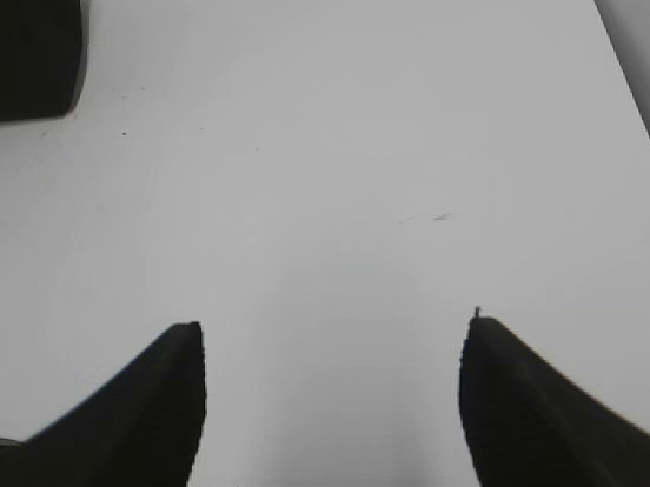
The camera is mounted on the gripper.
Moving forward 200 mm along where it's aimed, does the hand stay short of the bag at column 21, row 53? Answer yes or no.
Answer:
Yes
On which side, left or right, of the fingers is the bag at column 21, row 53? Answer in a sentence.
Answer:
To grasp the bag at column 21, row 53, the jaws have to slide left.
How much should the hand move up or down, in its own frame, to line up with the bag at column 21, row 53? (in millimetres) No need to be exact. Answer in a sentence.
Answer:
Measured in the wrist cam image, the bag at column 21, row 53's vertical distance from the end effector's aim line is 32 mm up.
